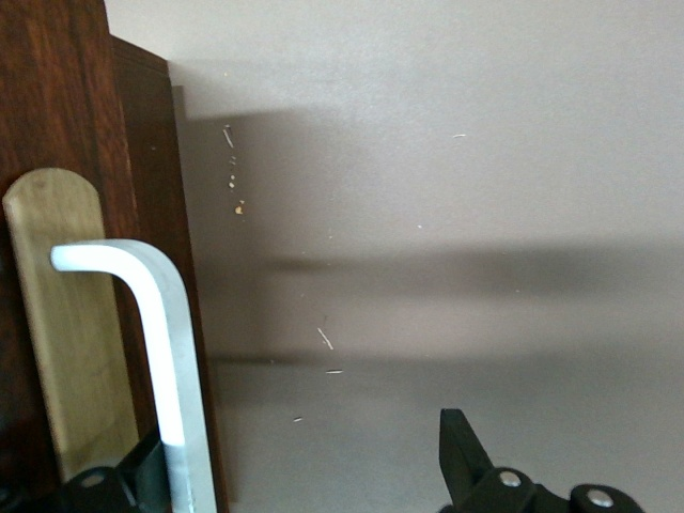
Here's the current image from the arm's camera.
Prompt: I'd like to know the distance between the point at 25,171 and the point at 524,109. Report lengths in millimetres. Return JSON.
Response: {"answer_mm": 226}

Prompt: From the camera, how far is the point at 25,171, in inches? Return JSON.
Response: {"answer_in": 4.9}

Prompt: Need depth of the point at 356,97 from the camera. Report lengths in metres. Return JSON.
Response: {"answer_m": 0.241}

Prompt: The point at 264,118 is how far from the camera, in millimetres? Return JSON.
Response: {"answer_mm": 254}

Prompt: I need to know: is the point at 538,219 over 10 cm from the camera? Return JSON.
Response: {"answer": true}

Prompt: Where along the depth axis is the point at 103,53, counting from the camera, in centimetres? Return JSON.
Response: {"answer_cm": 15.1}

